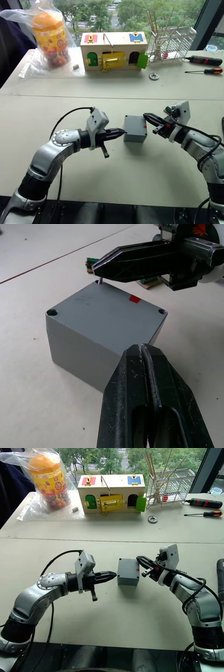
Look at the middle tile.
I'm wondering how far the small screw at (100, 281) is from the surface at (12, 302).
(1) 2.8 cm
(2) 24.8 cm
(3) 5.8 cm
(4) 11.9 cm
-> 4
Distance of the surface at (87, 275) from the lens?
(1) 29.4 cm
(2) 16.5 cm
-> 1
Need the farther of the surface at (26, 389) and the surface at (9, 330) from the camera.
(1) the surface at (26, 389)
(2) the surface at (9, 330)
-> 2
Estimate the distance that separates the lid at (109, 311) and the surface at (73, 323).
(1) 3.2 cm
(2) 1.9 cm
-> 1
